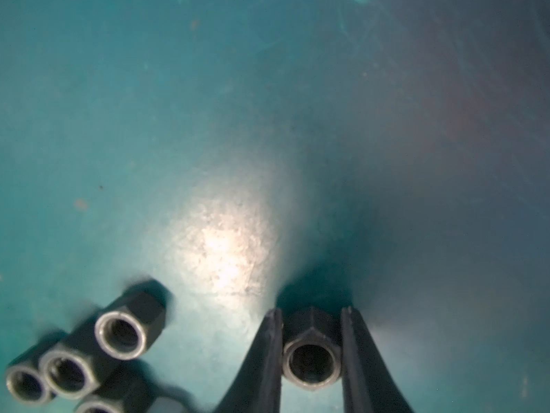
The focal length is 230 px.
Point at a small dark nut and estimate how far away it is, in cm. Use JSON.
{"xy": [75, 366], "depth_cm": 10.0}
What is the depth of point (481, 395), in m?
0.098
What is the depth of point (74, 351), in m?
0.093
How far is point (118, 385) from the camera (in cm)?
10.2
